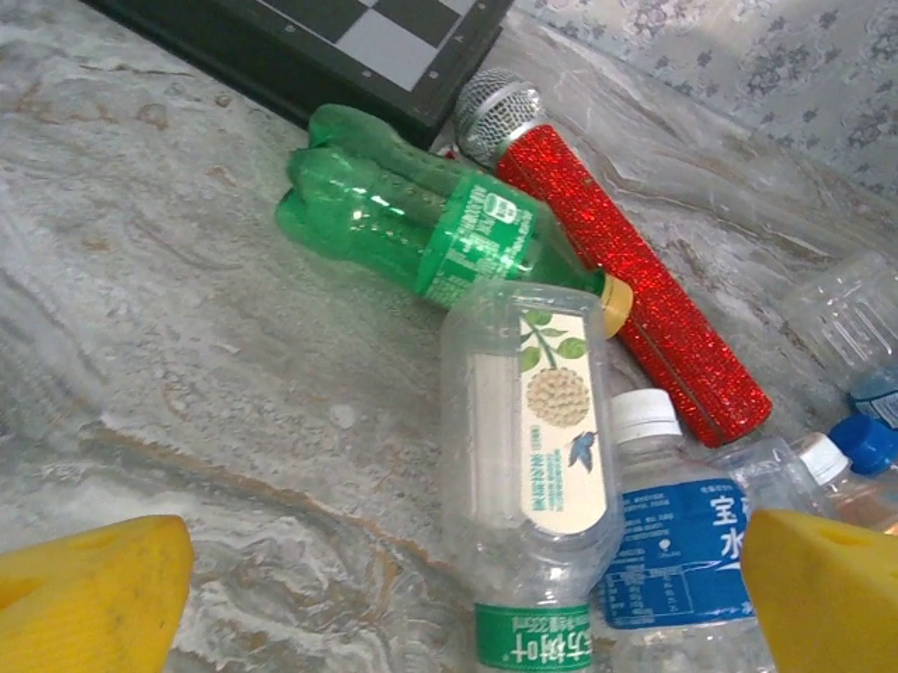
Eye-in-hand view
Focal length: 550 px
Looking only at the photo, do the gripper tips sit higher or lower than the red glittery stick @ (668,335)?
lower
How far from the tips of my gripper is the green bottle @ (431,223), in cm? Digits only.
14.7
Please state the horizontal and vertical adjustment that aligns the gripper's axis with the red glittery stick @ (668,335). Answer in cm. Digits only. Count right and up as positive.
(10.0, -4.3)
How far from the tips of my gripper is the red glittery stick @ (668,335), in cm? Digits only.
20.6
